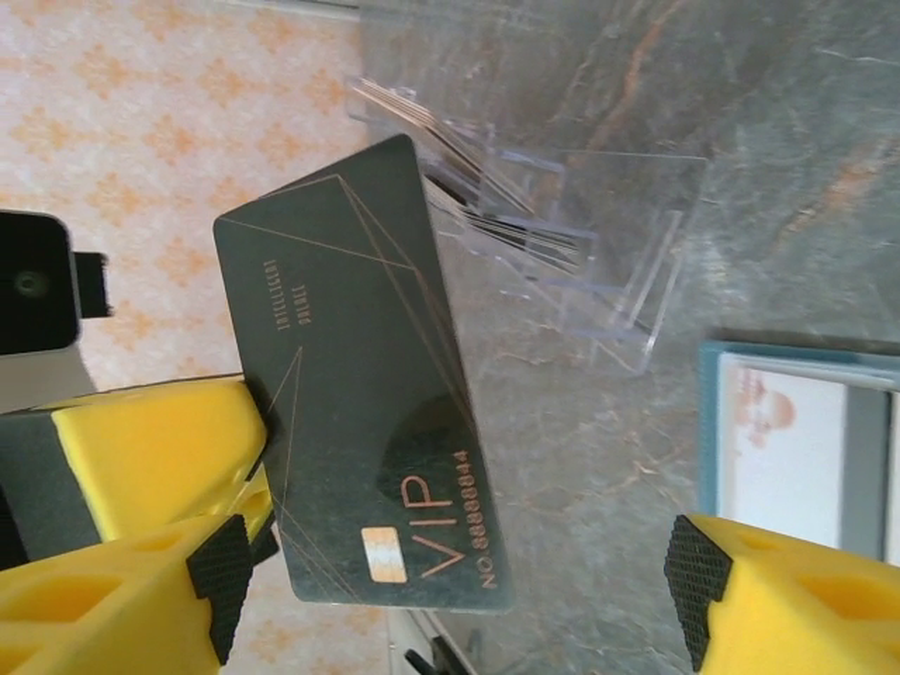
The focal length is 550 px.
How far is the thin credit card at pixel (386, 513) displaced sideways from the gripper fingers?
0.014 m to the left
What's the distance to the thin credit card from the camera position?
around 0.105 m
